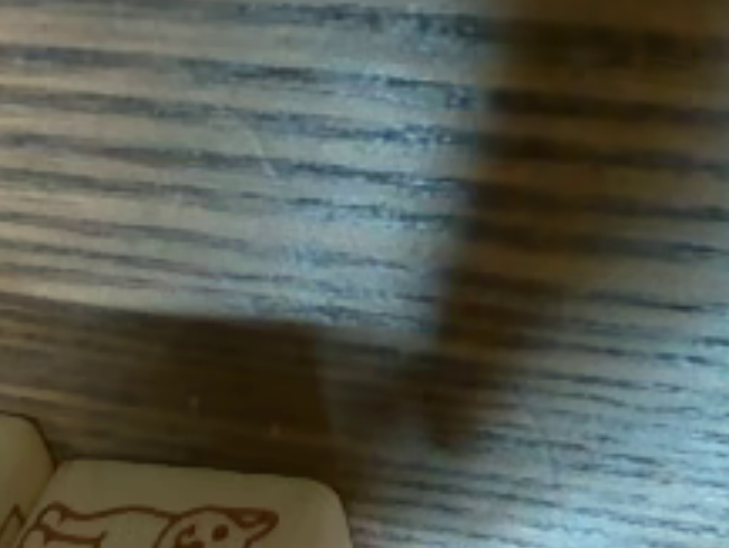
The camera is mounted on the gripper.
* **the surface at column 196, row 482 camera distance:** 10.3 cm
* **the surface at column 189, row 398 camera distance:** 9.8 cm
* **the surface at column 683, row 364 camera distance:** 8.2 cm
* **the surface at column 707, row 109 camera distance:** 6.9 cm
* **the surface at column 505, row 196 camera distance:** 7.7 cm
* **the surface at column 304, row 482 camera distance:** 10.2 cm
